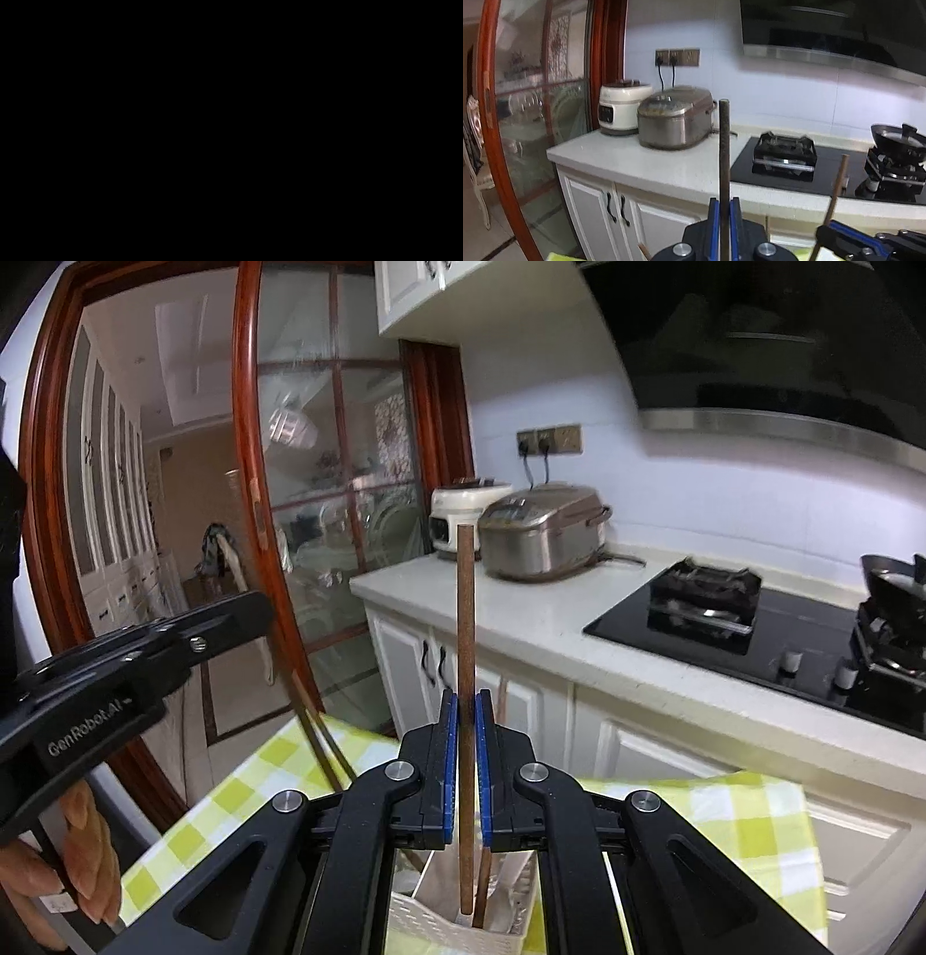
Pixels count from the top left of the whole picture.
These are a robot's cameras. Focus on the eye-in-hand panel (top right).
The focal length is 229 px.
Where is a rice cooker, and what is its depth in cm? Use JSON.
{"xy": [676, 119], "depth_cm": 78.6}
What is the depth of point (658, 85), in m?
1.17
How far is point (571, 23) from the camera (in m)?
0.87
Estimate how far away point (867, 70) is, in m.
0.81
